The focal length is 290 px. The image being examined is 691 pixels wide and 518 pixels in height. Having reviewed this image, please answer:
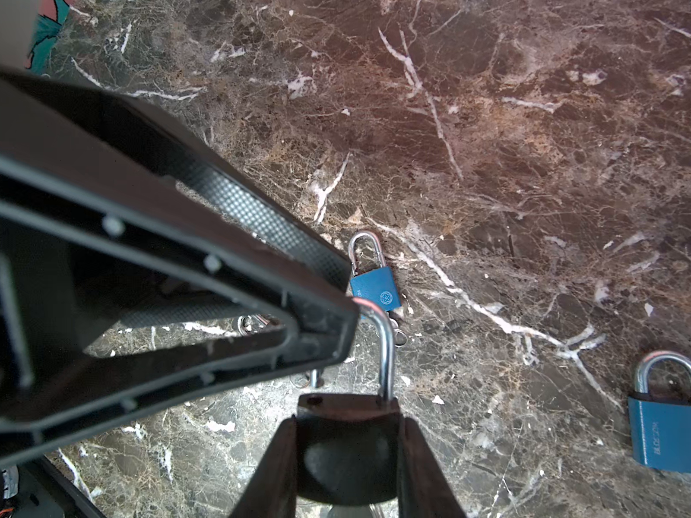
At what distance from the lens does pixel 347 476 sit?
8.1 cm

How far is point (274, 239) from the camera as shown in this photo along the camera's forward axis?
0.281ft

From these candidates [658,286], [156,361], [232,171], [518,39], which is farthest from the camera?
[518,39]

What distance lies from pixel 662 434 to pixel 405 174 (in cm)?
24.8

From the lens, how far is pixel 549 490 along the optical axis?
206 mm

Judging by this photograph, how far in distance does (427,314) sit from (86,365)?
222mm

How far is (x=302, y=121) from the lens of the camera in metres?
0.303

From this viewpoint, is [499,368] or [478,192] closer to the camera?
[499,368]

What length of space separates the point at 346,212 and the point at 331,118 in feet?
0.308

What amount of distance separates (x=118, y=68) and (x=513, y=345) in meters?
0.540

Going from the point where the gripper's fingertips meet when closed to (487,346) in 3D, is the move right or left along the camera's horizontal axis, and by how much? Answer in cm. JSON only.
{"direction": "right", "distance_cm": 11.5}

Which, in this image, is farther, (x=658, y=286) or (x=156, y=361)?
(x=658, y=286)

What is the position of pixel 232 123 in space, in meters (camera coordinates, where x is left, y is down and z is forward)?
(0.125, -0.139, 0.324)

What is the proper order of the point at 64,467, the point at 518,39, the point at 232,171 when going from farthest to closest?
the point at 64,467 > the point at 518,39 > the point at 232,171

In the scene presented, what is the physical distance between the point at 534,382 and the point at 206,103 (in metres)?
0.413

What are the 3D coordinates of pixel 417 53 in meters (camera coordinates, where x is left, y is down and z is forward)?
(-0.069, -0.184, 0.285)

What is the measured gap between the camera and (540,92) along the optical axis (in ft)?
0.827

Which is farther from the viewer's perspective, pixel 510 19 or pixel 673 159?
pixel 510 19

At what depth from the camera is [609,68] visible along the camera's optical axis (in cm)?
24.2

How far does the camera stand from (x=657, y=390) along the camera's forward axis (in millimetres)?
201

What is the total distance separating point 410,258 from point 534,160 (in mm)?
126

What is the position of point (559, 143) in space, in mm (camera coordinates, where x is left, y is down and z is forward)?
(-176, -88, 242)

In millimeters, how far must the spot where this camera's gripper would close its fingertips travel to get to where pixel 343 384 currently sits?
167

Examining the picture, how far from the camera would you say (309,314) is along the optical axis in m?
0.061

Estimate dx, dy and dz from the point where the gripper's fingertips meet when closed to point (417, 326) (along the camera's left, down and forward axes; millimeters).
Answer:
(-62, 0, 152)

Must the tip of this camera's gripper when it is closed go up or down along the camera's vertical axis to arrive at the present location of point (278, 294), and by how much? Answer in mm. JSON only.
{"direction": "up", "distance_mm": 47}

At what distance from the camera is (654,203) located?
22.0cm
